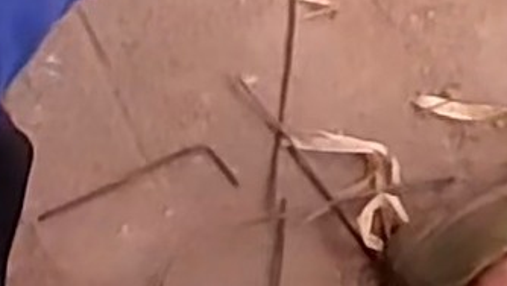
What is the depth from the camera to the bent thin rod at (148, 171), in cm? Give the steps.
Edges: (37, 216), (238, 179)
Real span across the view ~ 17.6 cm
Apparent span = sqrt((238 - 37)**2 + (216 - 179)**2) = 204 px
Focal length ~ 1030 px
Distance = focal length * real span / apparent span = 1030 * 17.6 / 204 = 88.9 cm
